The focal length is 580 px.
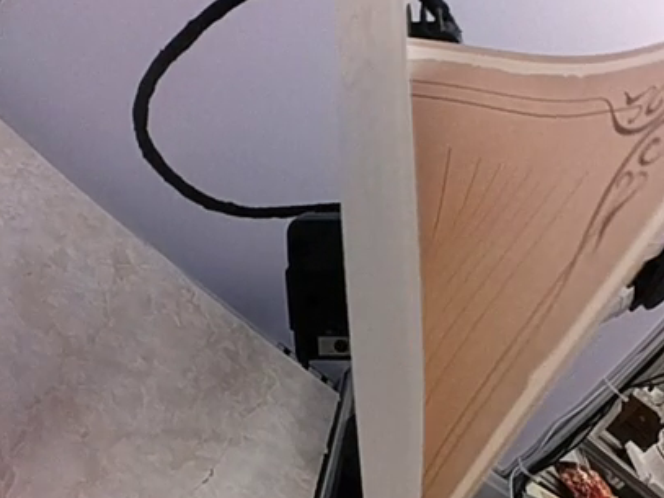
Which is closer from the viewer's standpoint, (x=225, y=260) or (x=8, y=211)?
(x=8, y=211)

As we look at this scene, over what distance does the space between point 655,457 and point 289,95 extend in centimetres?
117.0

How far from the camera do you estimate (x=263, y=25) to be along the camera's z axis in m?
0.65

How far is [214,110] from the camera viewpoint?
0.69 metres

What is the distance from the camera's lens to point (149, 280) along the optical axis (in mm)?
611

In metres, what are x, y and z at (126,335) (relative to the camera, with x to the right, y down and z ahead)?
(-0.194, 0.078, 0.516)

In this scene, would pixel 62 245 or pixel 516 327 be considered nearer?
pixel 516 327

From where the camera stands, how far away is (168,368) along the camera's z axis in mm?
519

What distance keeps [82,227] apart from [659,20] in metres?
0.71

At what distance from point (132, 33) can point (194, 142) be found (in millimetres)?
168

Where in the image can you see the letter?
(517,222)

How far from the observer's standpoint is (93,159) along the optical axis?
2.399 feet

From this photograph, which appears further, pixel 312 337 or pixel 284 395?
pixel 284 395

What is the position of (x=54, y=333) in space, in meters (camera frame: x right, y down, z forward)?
(-0.239, 0.068, 0.453)

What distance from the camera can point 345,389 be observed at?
700mm

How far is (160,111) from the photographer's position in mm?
699

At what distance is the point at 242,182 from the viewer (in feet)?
2.32

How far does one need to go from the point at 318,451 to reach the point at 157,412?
0.18m
